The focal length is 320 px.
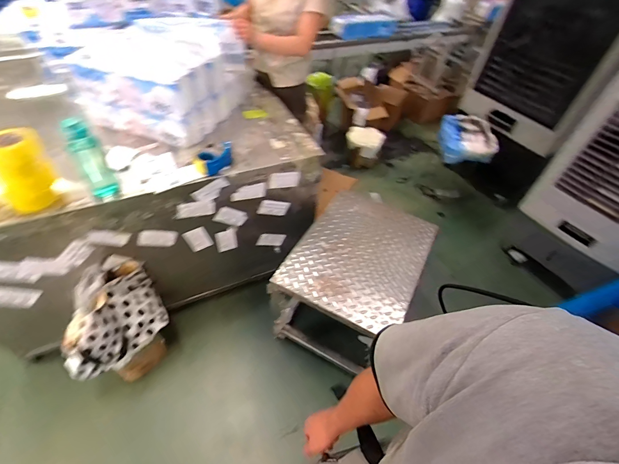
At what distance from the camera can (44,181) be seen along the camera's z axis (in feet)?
3.167

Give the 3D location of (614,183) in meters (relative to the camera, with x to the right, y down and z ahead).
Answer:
(1.733, -0.274, 1.792)

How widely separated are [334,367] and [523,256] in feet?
5.373

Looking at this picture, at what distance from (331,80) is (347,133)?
472 mm

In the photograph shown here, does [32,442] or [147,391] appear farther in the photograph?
[147,391]

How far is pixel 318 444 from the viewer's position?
0.625 meters

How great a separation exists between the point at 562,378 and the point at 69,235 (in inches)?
51.66

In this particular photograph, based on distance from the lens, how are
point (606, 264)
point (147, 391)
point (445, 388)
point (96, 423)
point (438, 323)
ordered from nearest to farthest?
point (445, 388) → point (438, 323) → point (96, 423) → point (147, 391) → point (606, 264)

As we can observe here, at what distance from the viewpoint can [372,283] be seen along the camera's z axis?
1.266m

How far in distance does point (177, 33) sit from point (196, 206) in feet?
2.557

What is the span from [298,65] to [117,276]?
1.275m

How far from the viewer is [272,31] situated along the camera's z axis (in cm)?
146.4

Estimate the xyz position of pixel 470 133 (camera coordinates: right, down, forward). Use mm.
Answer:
(1142, -697, 2236)

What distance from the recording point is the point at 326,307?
1.189 m

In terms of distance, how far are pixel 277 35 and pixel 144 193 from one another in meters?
0.970

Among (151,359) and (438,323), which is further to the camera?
(151,359)

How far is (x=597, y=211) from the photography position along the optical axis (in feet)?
5.959

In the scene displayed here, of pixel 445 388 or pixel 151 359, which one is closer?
pixel 445 388

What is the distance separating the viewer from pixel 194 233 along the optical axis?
1.329 m

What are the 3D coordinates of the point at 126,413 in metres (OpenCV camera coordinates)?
(-0.808, 0.801, 1.391)

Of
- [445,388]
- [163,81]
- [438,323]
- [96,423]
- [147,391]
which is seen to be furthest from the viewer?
[147,391]

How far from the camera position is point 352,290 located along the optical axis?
1.233m

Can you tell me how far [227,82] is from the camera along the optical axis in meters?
1.367
